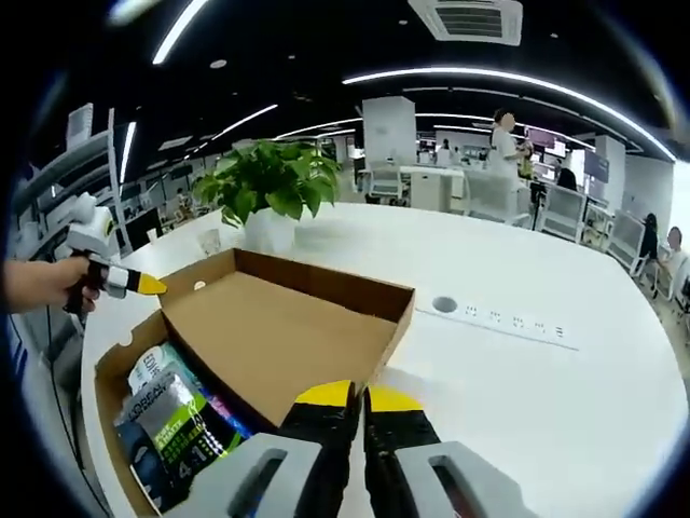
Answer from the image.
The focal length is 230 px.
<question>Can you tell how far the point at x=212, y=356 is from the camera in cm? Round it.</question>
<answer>17 cm</answer>
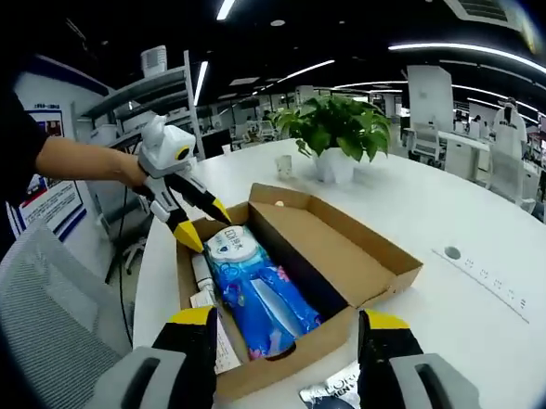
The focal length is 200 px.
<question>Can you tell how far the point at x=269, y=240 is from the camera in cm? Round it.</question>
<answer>31 cm</answer>
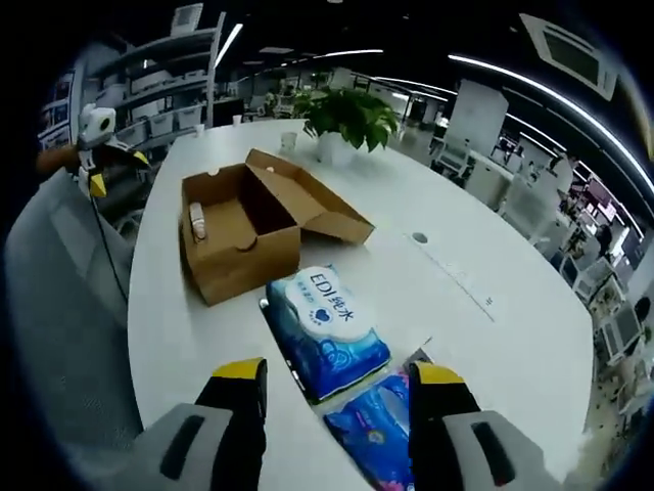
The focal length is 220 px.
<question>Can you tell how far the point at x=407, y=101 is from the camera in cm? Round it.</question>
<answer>456 cm</answer>
